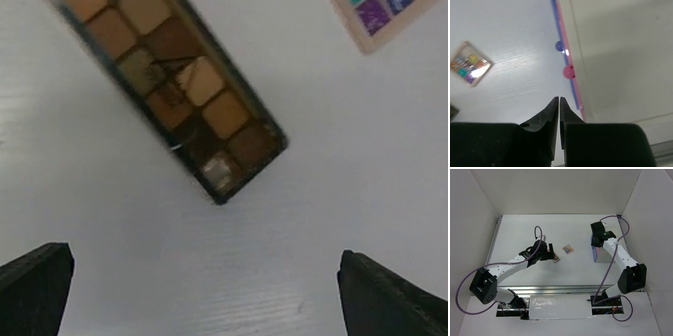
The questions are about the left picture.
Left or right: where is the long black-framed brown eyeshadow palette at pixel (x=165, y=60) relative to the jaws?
It's left for the long black-framed brown eyeshadow palette at pixel (x=165, y=60).
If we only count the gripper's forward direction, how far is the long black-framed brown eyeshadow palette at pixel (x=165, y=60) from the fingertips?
12 cm more.
